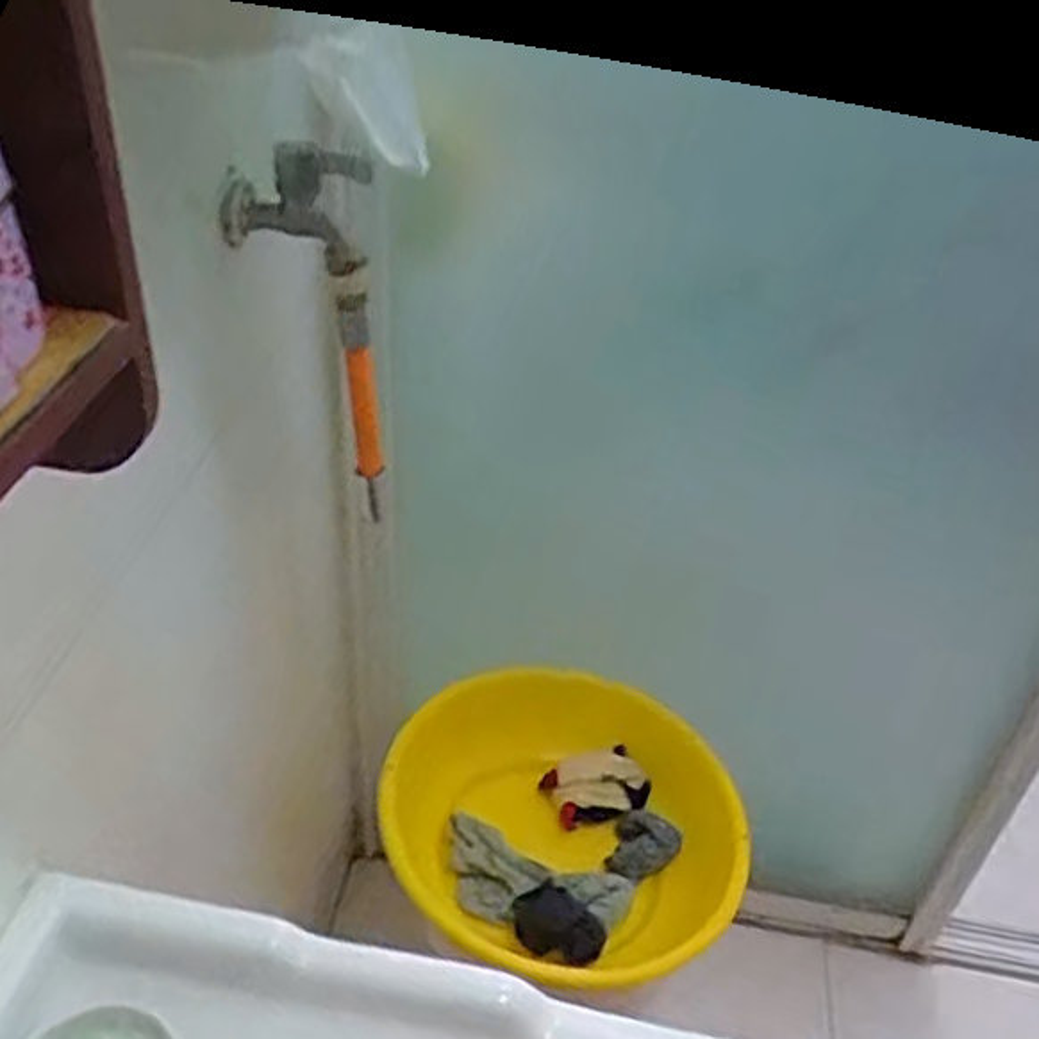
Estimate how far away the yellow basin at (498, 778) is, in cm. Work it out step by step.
Edges: (378, 829), (749, 829)
Real size ≈ 37.4 cm
Size in the image = 749 − 378 = 371 px
Focal length ≈ 1020 px
Distance = focal length × real size / size in the image = 1020 × 37.4 / 371 = 102.8 cm
